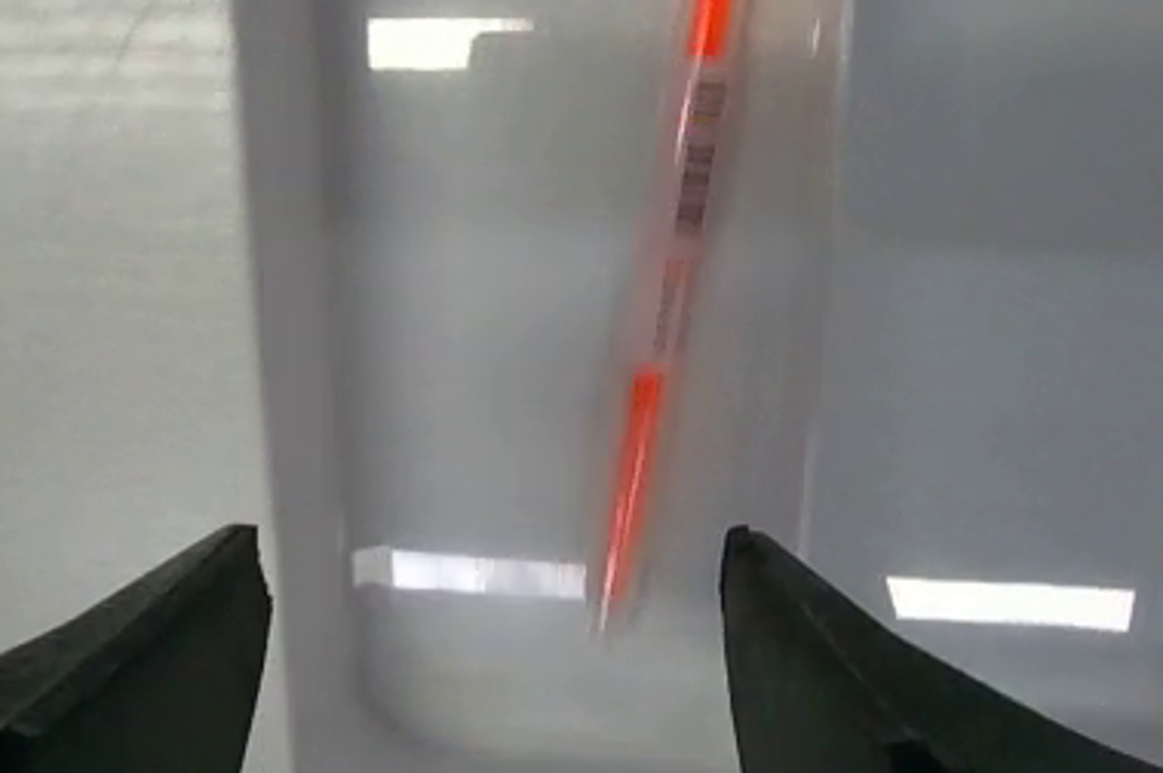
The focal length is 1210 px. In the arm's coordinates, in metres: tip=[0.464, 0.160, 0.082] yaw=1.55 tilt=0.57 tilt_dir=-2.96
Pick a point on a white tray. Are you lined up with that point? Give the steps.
White tray: at (299, 289)
Going straight down, the gripper lands at: (552, 396)
Offset right in the picture ≈ -0.044 m
Offset up in the picture ≈ 0.017 m
Picture right, in the arm's axes = (cos(yaw), sin(yaw)) = (cos(1.55), sin(1.55)) = (0.021, 1.000)
Picture up, in the arm's axes = (-sin(yaw), cos(yaw)) = (-1.000, 0.021)
Move = offset right · picture right + offset up · picture up = -0.044 · (0.021, 1.000) + 0.017 · (-1.000, 0.021) = (-0.018, -0.044) m
New position = tip + move = (0.464, 0.160) + (-0.018, -0.044) = (0.446, 0.116) m
Distance to move = √((-0.018)² + (-0.044)²) = 0.048 m
Lined up (within 0.02 m)? 0.048 ≥ 0.02, so no
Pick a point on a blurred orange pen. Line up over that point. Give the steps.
Blurred orange pen: at (695, 136)
Going straight down, the gripper lands at: (552, 396)
Offset right in the picture ≈ 0.023 m
Offset up in the picture ≈ 0.044 m
Picture right, in the arm's axes = (cos(yaw), sin(yaw)) = (cos(1.55), sin(1.55)) = (0.021, 1.000)
Picture up, in the arm's axes = (-sin(yaw), cos(yaw)) = (-1.000, 0.021)
Move = offset right · picture right + offset up · picture up = 0.023 · (0.021, 1.000) + 0.044 · (-1.000, 0.021) = (-0.044, 0.024) m
New position = tip + move = (0.464, 0.160) + (-0.044, 0.024) = (0.420, 0.184) m
Distance to move = √((-0.044)² + 0.024²) = 0.050 m
Lined up before moving (within 0.02 m)? 0.050 ≥ 0.02, so no
